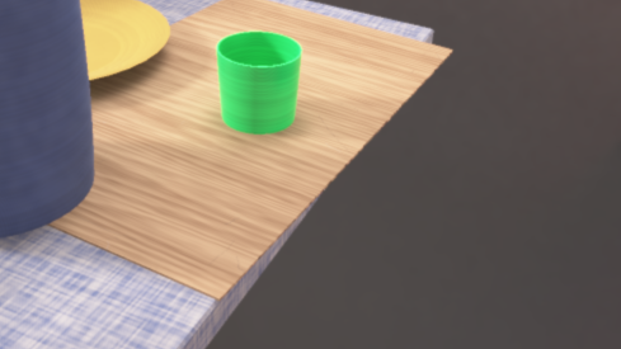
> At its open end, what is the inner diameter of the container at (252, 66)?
6.8 cm
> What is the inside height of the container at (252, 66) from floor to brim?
6.2 cm
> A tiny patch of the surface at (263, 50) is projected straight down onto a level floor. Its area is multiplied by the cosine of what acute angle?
88 degrees
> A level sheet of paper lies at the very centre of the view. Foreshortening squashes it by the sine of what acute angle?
35 degrees
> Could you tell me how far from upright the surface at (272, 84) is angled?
3 degrees
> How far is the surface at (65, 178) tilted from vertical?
4 degrees
